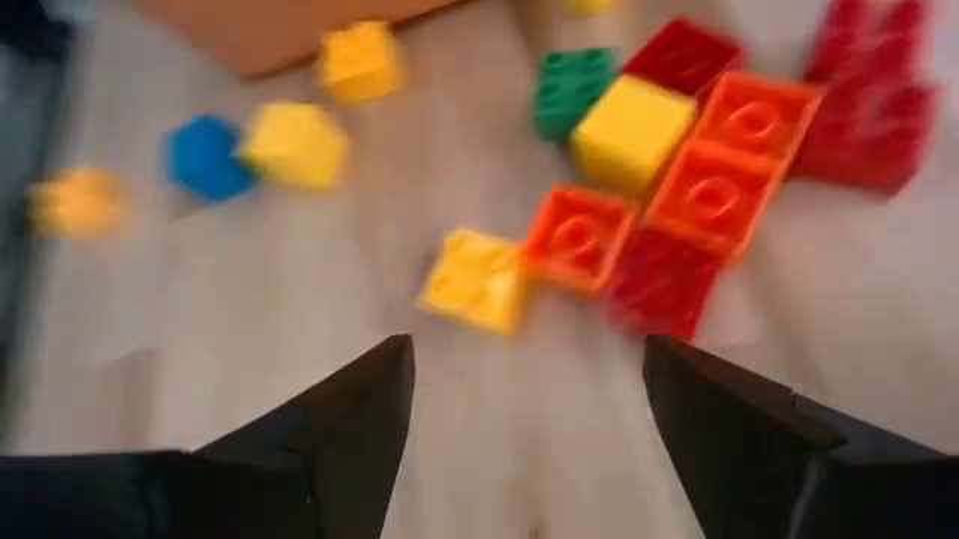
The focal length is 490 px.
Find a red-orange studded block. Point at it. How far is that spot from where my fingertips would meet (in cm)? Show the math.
Where the fingertips would meet: at (536, 352), depth: about 10.9 cm
Red-orange studded block: at (585, 223), depth: about 17.2 cm
Ahead = object depth - fingertip depth = 17.2 - 10.9 = 6.3 cm
Right of the fingertips: about 2.3 cm
Down from the fingertips: about -3.5 cm
Distance = sqrt(ahead^2 + right^2 + down^2) = sqrt(6.3^2 + 2.3^2 + (-3.5)^2) = 7.6 cm
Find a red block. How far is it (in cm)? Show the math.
Position in the image: (664, 276)
Opposite edges: (642, 333), (679, 240)
Size in pixels = sqrt((679 - 642)^2 + (333 - 240)^2) = 100 px
Physical size: about 3.3 cm
Distance from the camera = focal length * physical size / size in pixels = 490 * 3.3 / 100 = 16.2 cm
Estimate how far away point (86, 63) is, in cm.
37.2
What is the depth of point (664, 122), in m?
0.166
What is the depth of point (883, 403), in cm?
14.4
